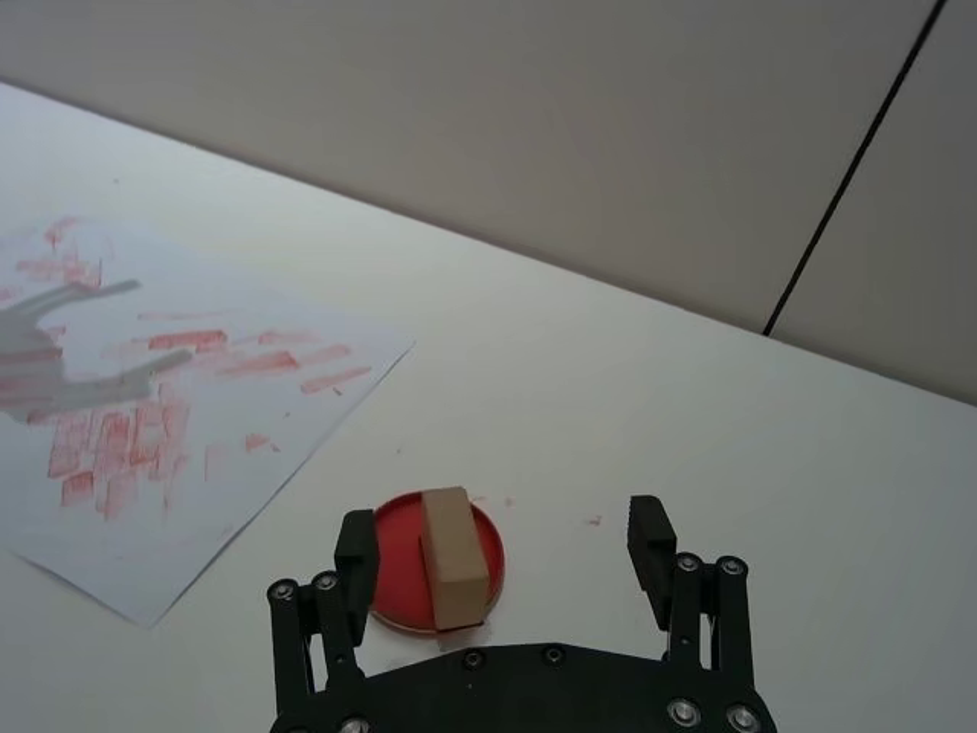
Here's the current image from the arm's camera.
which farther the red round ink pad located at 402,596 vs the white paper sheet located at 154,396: the white paper sheet
